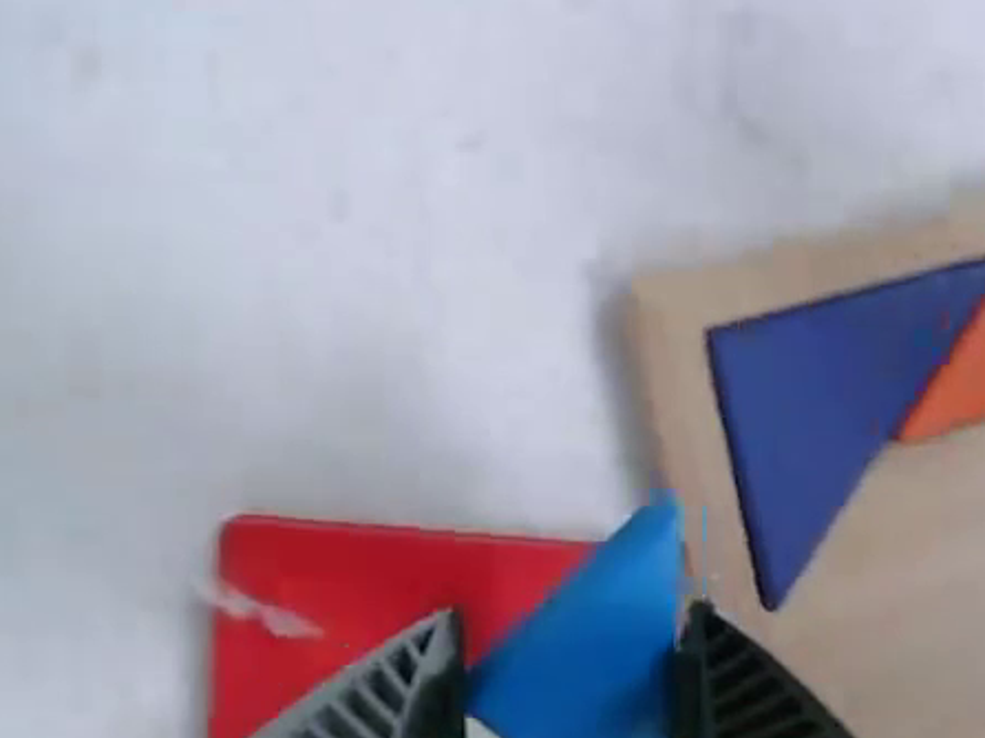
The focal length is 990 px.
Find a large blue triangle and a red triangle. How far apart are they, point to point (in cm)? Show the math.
Large blue triangle: at (818, 383), depth ≈ 15.5 cm
Red triangle: at (352, 580), depth ≈ 15.7 cm
Offset in the image plane ≈ 7.9 cm
Depth offset = 15.7 − 15.5 = 0.2 cm
Total distance = √(offset in the image plane² + depth offset²) = √(7.9² + 0.2²) = 7.9 cm
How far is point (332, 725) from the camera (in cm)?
10.5
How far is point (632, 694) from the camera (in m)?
0.120
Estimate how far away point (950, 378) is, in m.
0.155
